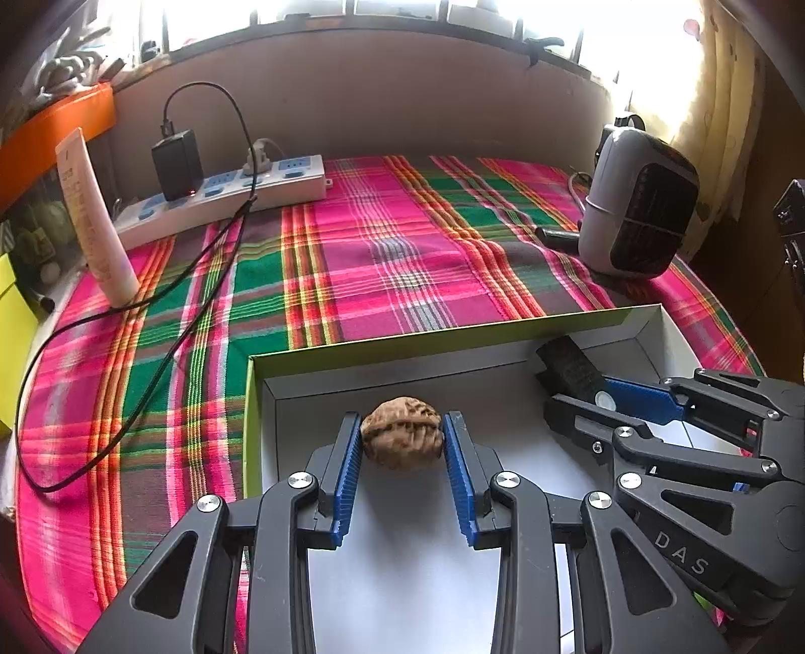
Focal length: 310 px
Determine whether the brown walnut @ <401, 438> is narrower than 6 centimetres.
yes
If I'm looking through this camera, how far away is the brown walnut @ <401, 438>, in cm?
about 10 centimetres
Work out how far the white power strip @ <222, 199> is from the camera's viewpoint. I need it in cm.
about 23 centimetres
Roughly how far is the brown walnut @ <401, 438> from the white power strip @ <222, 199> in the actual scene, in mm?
about 268 millimetres
